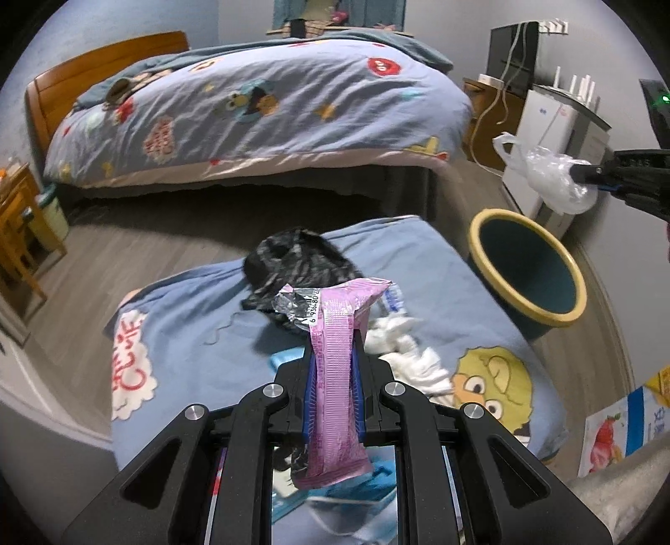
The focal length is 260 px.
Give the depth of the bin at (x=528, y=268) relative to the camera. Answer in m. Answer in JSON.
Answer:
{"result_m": 0.453}
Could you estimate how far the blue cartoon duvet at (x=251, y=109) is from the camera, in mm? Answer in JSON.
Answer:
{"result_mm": 503}
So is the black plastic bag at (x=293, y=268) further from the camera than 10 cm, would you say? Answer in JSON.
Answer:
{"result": true}
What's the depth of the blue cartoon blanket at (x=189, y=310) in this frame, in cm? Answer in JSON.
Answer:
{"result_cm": 28.3}
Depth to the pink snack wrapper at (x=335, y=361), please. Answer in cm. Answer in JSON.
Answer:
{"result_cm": 9.5}
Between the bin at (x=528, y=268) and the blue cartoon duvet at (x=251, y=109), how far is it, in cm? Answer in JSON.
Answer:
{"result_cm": 73.7}
